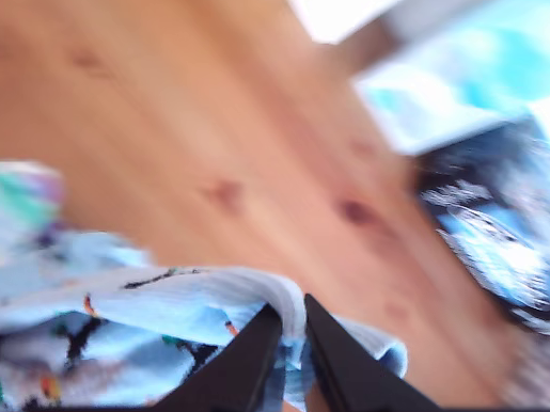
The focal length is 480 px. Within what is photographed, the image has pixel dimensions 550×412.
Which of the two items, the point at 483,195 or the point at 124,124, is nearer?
the point at 124,124

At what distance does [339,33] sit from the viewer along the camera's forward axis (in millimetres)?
488

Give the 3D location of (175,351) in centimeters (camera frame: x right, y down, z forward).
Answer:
(-4.5, 6.6, 21.9)

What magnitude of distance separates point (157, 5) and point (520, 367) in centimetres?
57.5

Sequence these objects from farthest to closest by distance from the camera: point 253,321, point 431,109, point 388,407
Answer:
point 431,109, point 253,321, point 388,407

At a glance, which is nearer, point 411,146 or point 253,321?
point 253,321

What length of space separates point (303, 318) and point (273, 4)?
0.420 meters

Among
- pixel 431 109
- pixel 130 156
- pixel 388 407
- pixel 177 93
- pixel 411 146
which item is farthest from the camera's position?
pixel 411 146

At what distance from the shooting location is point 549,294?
1.717ft

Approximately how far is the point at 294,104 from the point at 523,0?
0.204 meters

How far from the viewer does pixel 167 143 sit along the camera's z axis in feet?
1.241

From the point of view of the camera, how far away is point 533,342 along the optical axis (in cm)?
61.8

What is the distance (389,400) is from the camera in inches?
3.12

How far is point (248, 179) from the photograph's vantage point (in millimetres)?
414

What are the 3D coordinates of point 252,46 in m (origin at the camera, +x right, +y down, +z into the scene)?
(-0.020, -0.146, 0.445)

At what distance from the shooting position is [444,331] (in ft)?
1.710

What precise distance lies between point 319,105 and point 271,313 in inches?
15.21

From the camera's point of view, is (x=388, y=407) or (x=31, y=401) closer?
(x=388, y=407)

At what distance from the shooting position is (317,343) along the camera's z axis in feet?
0.331

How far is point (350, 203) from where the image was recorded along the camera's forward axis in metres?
0.478

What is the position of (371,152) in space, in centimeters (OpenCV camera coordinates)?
(10.2, -5.7, 50.8)

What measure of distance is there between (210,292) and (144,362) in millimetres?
108

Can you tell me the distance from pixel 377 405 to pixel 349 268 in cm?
38.8
